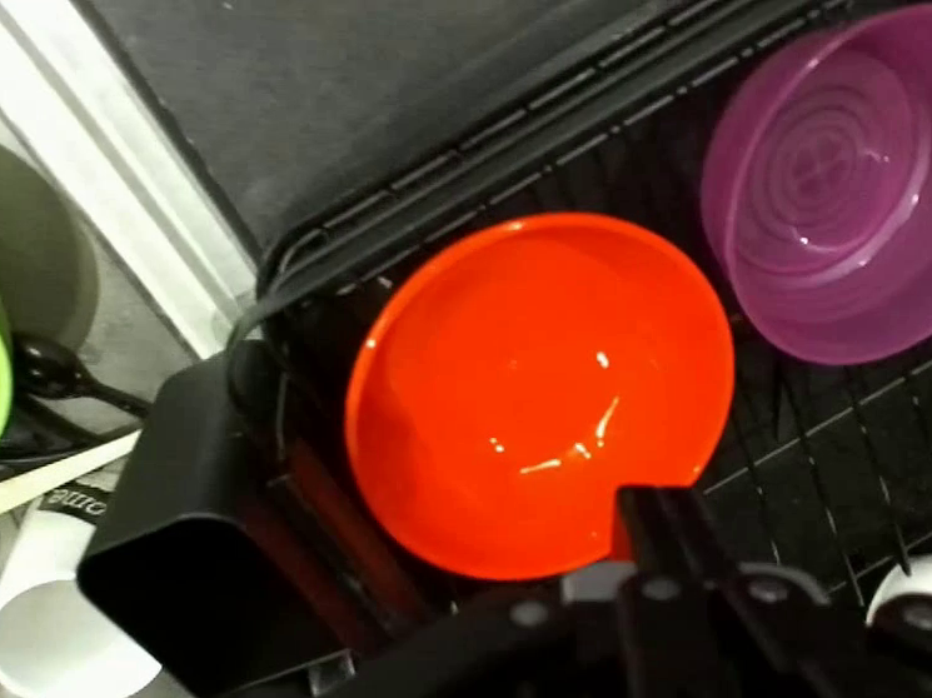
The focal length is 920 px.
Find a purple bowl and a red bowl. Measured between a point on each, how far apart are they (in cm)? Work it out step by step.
Purple bowl: pixel (871, 183), depth ≈ 35.8 cm
Red bowl: pixel (542, 395), depth ≈ 37.0 cm
Gap across the image ≈ 15.2 cm
Depth gap = 37.0 − 35.8 = 1.2 cm
Straight-line distance = √(gap across the image² + depth gap²) = √(15.2² + 1.2²) = 15.2 cm
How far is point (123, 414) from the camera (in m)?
0.525
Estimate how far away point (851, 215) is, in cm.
36.2
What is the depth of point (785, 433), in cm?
43.4
